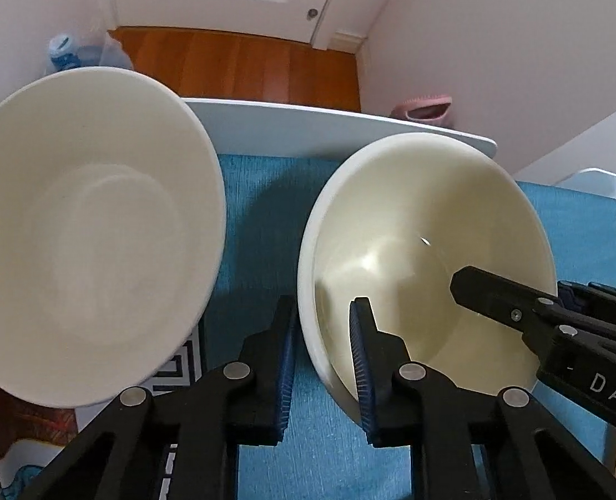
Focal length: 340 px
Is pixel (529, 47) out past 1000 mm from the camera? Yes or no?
no
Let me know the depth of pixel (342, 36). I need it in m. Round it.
1.06 m
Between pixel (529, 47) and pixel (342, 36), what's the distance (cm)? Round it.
80 cm
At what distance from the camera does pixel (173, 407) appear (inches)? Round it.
3 in
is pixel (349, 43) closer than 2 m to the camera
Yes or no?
yes
